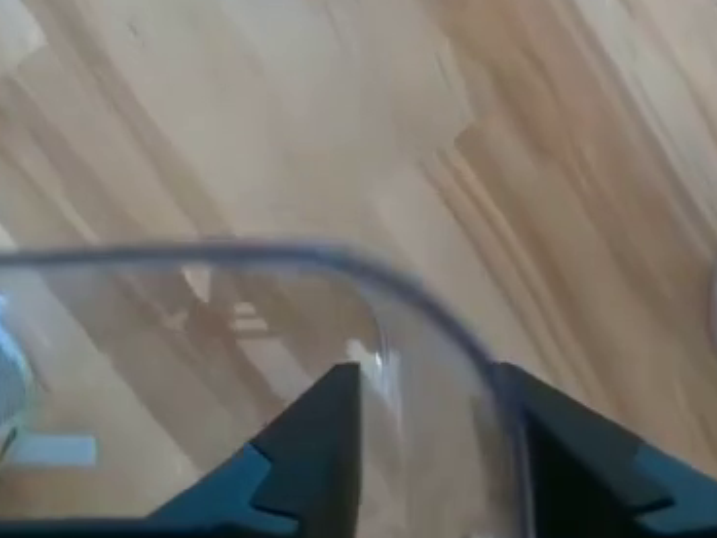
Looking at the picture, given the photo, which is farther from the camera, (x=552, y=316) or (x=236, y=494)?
(x=552, y=316)

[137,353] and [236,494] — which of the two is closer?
[236,494]

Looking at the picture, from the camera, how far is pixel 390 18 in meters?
0.175

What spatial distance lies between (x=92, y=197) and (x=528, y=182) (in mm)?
125

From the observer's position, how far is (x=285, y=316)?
0.186 metres

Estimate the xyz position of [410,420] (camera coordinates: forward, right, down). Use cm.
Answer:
(19.0, 1.6, 4.6)

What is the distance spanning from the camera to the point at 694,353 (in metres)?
0.185

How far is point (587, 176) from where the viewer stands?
7.05 inches

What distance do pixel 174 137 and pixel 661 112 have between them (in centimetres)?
13.8

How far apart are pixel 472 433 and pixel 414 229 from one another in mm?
65

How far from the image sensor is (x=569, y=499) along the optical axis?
0.230 feet

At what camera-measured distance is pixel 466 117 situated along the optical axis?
0.583 ft

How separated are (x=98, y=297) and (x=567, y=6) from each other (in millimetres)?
157

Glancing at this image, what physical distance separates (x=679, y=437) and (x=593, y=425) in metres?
0.133

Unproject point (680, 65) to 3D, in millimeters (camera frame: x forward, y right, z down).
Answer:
(174, 90, -57)

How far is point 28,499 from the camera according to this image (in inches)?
7.69

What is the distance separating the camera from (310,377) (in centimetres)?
18.8

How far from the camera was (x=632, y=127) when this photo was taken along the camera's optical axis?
0.581 ft

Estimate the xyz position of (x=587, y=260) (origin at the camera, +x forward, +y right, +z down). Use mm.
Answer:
(182, 67, -3)

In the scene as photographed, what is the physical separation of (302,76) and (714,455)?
0.547 ft
